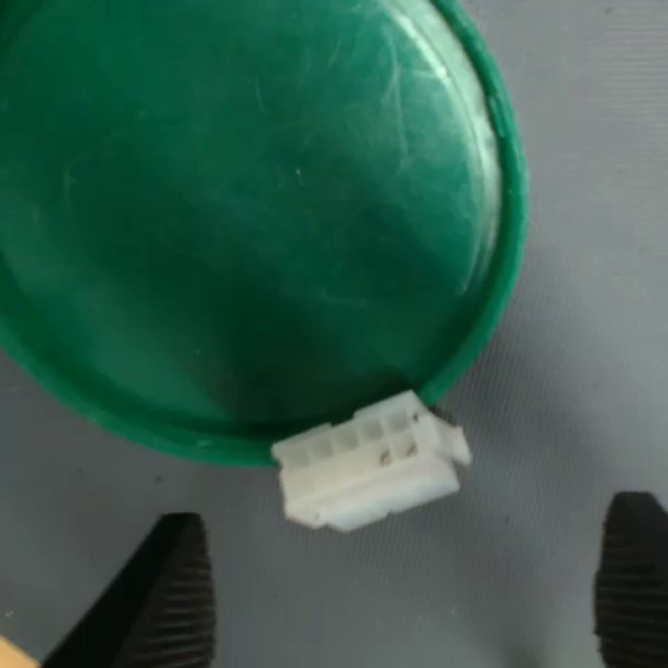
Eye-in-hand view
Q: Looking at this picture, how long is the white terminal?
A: 0.033m.
